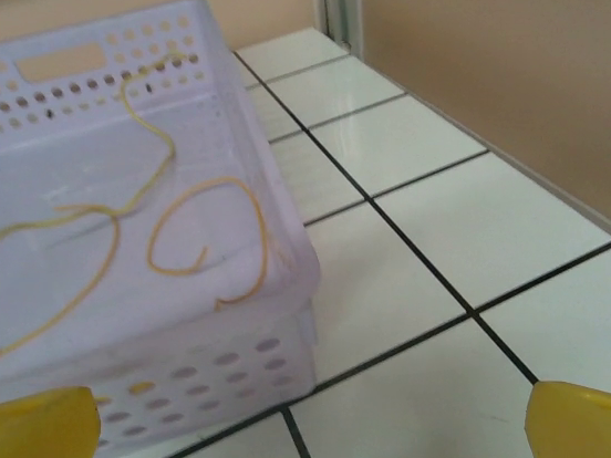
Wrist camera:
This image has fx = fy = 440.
camera range to the purple basket seen at (203, 364): 14.7 centimeters
camera range to the spot at pixel (23, 126): 37.4 centimeters
camera range to the spot at pixel (520, 17): 31.1 centimeters
camera range to the spot at pixel (607, 2): 25.7 centimeters
camera range to the spot at pixel (463, 350): 19.6 centimeters
